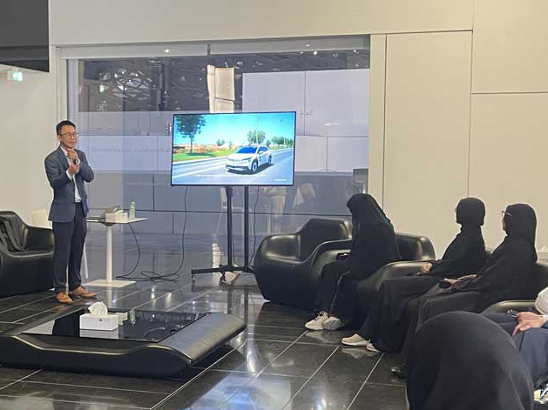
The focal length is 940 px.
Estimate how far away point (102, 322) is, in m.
6.754
